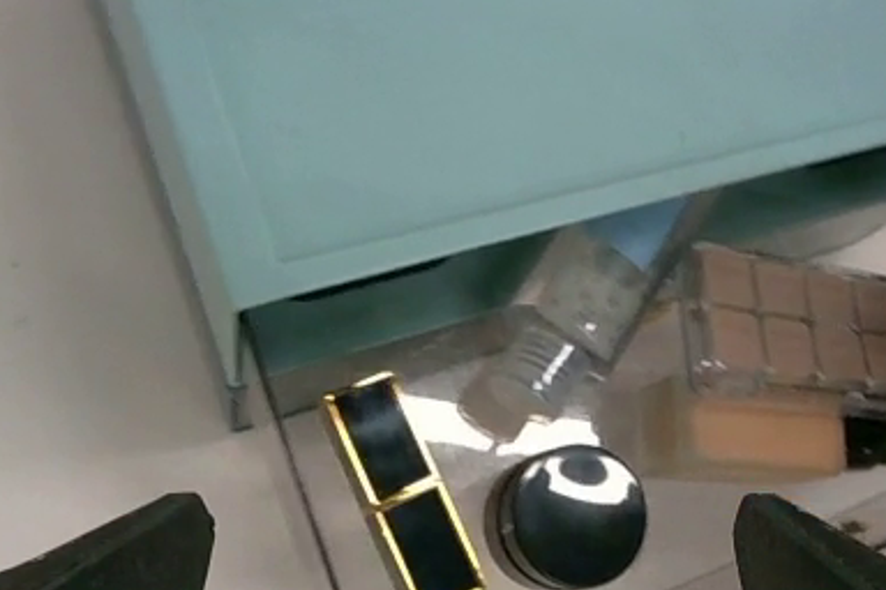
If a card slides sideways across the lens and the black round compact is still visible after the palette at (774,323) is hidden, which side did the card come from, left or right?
right
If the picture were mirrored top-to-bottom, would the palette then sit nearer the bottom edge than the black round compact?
yes
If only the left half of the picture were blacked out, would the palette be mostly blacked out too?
no
